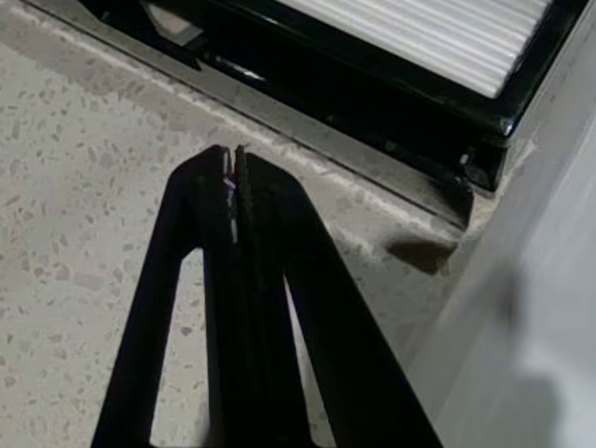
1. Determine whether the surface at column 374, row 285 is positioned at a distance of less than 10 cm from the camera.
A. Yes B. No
B. No
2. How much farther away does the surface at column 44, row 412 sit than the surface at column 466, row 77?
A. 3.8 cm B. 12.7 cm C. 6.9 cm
C. 6.9 cm
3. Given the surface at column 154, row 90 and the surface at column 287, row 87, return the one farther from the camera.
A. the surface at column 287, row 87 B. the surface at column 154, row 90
B. the surface at column 154, row 90
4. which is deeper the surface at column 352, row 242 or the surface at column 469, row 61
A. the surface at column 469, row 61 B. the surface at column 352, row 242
B. the surface at column 352, row 242
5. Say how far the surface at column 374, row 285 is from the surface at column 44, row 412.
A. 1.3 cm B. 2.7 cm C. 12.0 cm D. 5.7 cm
C. 12.0 cm
